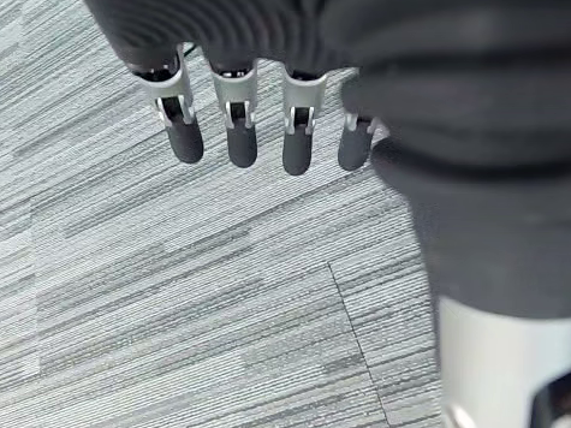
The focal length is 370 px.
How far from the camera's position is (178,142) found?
15.5cm

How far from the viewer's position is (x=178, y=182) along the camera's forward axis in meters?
0.540

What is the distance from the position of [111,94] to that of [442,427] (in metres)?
0.657

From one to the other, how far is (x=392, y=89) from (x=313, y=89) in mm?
102

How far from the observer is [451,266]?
6.9cm

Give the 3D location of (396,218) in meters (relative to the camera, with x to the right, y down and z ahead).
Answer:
(0.127, 0.006, 0.447)

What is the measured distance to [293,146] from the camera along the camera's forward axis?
18.7cm

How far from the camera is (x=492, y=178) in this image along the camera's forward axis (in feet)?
0.192

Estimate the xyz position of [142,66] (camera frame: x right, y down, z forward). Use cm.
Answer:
(-4.0, -4.1, 10.5)

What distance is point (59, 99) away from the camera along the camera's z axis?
65.7 cm

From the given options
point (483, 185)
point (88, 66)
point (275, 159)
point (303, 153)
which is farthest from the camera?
point (88, 66)

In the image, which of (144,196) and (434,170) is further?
(144,196)

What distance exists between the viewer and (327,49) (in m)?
0.080

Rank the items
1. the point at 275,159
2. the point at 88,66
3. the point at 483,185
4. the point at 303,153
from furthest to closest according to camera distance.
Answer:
1. the point at 88,66
2. the point at 275,159
3. the point at 303,153
4. the point at 483,185

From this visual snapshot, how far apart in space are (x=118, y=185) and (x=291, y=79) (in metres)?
0.482

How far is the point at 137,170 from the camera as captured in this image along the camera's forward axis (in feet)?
1.850

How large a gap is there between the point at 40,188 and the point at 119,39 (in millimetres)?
631

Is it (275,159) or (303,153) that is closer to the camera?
(303,153)

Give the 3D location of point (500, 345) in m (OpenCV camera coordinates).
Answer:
(0.039, 0.024, 0.070)

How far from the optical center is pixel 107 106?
2.036 feet

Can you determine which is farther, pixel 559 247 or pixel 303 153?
pixel 303 153

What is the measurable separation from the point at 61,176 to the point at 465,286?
66.8 cm
